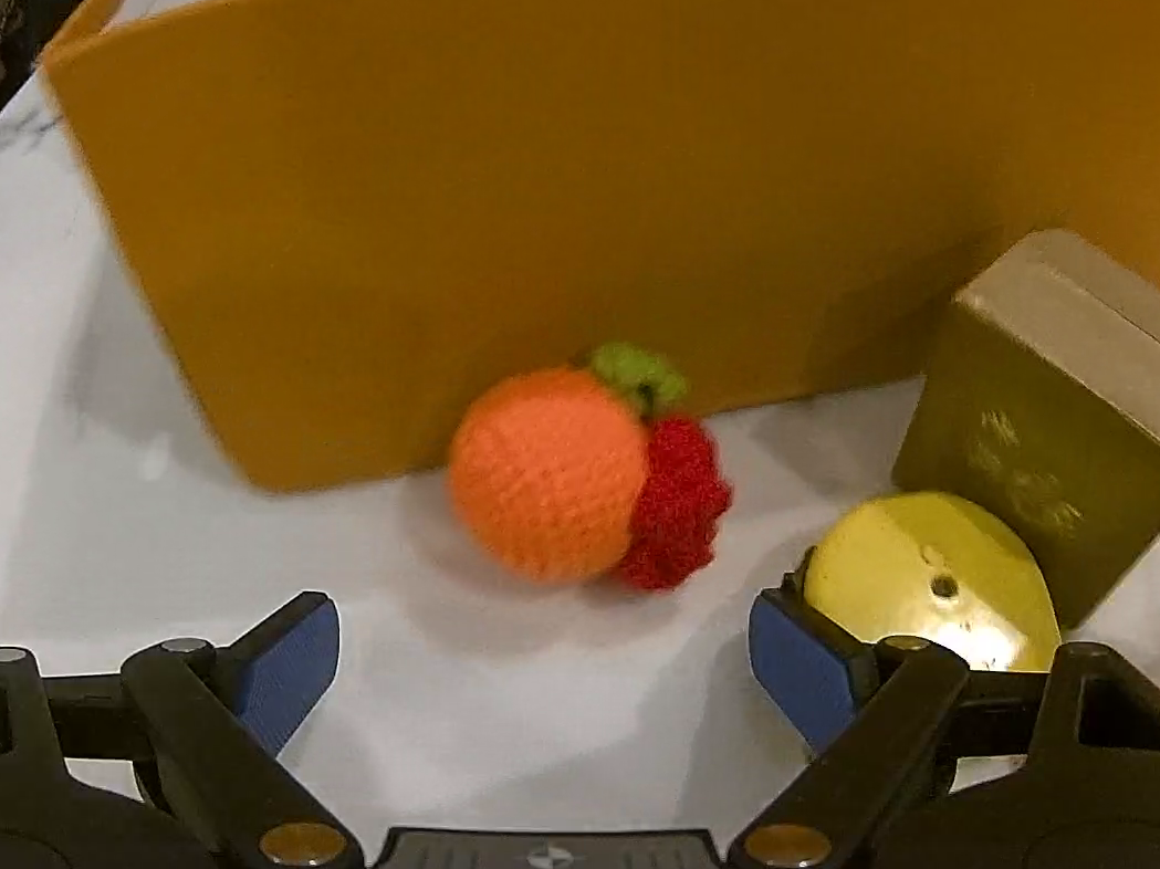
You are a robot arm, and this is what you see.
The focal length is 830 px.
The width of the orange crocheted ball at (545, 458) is 3.7 cm.
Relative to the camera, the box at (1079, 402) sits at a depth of 11.4 cm.
